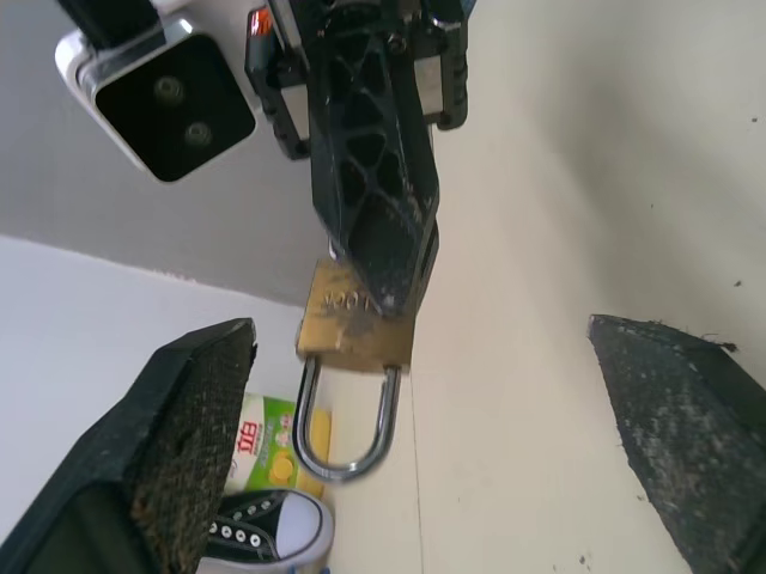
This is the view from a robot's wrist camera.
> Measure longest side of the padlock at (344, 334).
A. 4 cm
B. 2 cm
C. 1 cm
A.
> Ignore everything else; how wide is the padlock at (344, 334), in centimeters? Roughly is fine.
2 cm
